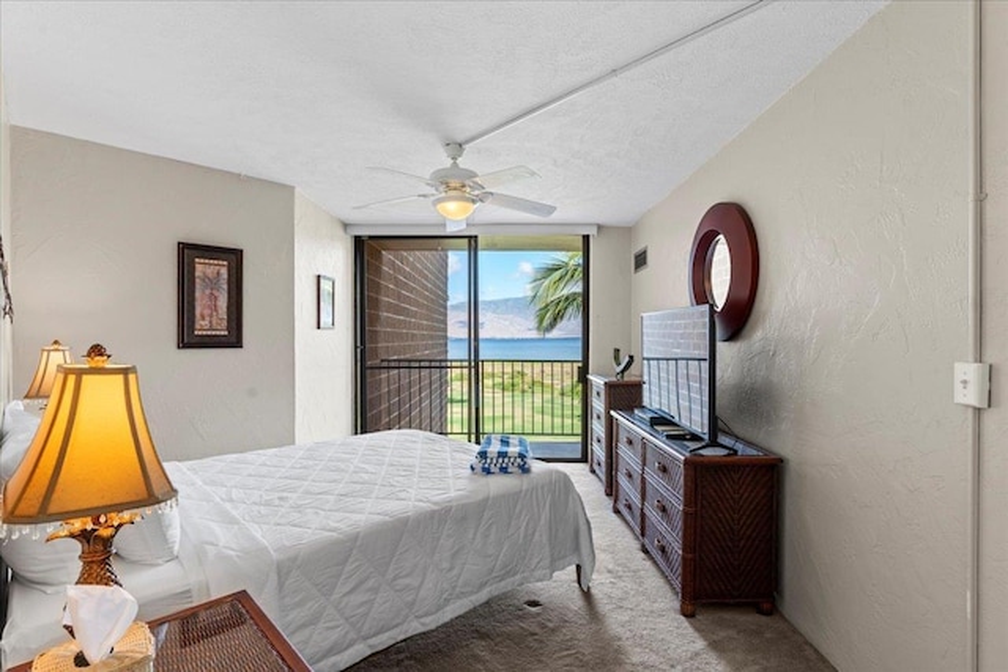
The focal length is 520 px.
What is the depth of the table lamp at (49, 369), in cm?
239.8
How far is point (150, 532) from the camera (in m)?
1.57
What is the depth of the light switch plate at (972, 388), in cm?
140.9
